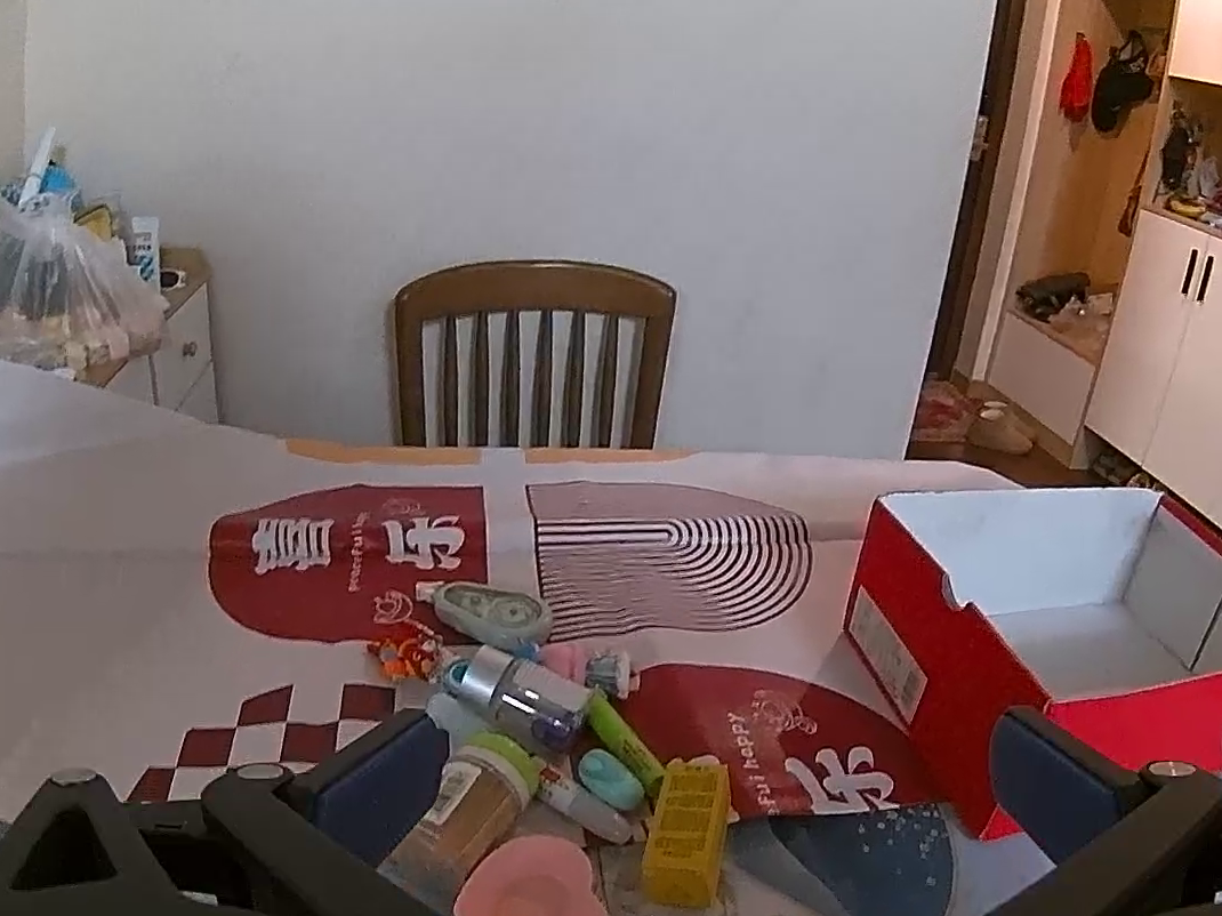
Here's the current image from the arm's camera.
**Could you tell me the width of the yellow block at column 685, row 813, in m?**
About 0.036 m, judging by the image.

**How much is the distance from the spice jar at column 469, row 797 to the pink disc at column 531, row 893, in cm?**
Looks like 5.2 cm.

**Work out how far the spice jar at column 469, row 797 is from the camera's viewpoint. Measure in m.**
Looks like 0.365 m.

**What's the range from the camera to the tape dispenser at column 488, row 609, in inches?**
Maybe 20.9 in.

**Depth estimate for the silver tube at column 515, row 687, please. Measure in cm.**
Maybe 43.2 cm.

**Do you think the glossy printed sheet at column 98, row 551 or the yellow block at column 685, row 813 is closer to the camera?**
the yellow block

